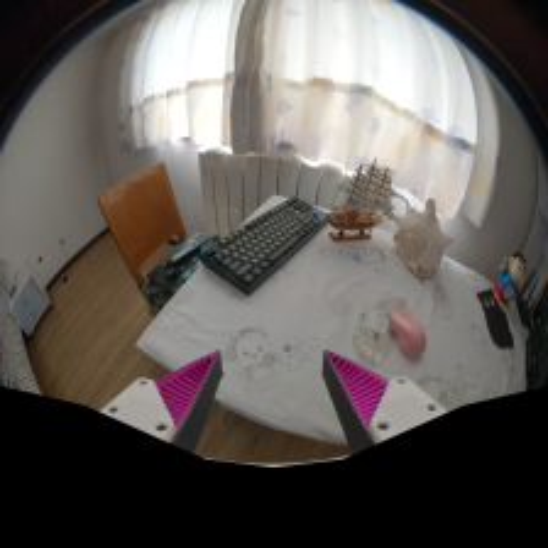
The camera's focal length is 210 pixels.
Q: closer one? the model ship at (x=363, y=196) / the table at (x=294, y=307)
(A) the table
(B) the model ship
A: A
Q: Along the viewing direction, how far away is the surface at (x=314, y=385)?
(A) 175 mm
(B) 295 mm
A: B
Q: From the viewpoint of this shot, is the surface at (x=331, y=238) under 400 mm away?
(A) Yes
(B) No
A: B
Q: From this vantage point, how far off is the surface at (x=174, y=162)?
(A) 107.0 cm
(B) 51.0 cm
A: A
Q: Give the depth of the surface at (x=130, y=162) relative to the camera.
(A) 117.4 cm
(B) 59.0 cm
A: A
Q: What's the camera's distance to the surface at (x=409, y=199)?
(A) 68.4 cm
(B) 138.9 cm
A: A
